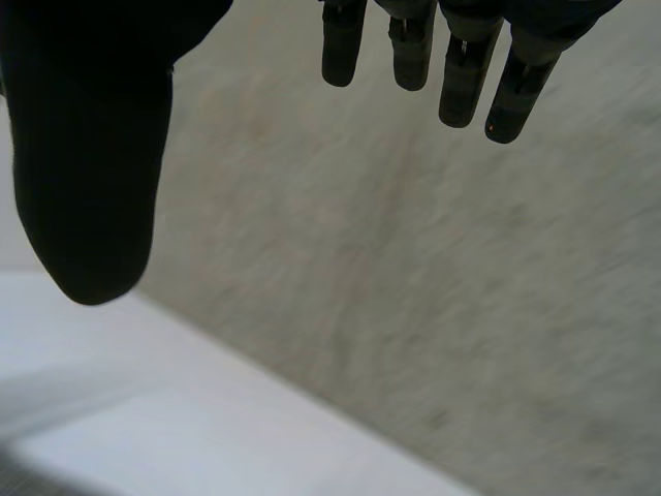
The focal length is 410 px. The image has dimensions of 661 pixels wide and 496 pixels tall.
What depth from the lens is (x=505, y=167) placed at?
585 millimetres

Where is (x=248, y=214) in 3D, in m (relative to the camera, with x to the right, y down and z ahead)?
(-0.145, -0.056, 0.753)

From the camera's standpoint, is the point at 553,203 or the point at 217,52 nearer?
the point at 553,203

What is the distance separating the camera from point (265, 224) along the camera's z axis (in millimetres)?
736

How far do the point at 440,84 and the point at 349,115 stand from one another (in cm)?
15.2

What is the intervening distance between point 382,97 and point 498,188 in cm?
23.5

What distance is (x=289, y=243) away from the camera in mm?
716

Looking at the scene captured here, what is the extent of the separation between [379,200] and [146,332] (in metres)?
0.463

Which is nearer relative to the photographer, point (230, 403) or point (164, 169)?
point (230, 403)

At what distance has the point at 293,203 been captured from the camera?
28.21 inches

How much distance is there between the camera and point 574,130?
1.813ft

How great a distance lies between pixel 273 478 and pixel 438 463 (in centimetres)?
26.5

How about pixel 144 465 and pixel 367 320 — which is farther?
pixel 367 320

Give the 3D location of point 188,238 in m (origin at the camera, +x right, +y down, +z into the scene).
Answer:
(-0.274, -0.013, 0.806)

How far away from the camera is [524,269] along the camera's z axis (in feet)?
1.867

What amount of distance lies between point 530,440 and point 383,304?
0.900ft

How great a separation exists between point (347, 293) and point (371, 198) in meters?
0.160

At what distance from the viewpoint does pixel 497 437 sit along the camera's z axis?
1.877 ft

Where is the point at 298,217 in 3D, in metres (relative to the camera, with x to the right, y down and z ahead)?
(-0.049, -0.047, 0.711)

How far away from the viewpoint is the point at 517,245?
573 mm

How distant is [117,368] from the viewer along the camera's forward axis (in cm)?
58.6
